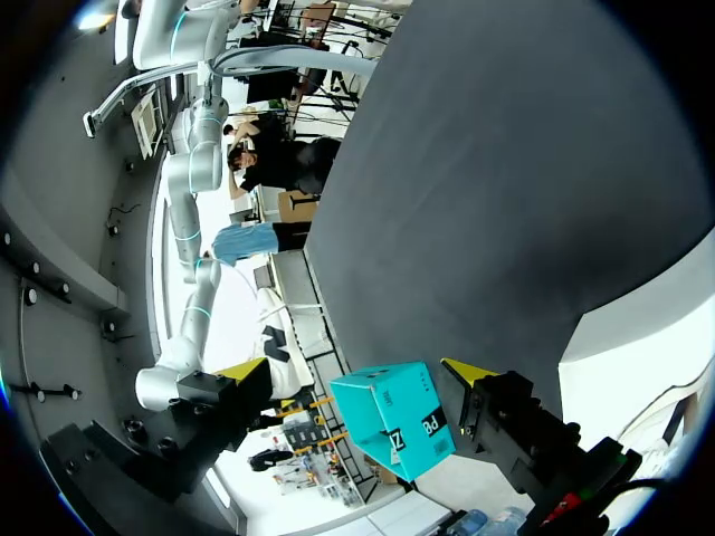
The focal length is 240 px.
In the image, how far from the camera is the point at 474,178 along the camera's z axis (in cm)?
32.5

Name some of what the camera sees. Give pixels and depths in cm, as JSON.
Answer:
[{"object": "teal shoebox", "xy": [392, 431], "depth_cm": 43.4}]

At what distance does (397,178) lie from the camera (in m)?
0.492

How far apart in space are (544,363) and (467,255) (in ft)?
0.751

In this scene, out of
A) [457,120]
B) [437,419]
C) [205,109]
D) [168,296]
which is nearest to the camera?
[457,120]

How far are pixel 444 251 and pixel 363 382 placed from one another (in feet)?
1.212

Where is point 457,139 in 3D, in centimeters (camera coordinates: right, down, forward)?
(17.3, -22.9, 32.7)

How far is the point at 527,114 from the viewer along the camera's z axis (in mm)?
202

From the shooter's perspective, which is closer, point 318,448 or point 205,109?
point 205,109

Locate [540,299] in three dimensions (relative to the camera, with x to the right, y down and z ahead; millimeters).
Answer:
(266, 38, 262)

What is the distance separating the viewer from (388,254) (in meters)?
0.590

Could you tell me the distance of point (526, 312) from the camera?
0.285 metres

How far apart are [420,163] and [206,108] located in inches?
29.50

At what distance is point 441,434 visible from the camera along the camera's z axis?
462 millimetres

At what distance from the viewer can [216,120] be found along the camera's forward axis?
0.560 m

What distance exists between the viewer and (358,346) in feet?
2.909

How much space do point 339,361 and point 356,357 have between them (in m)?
2.611
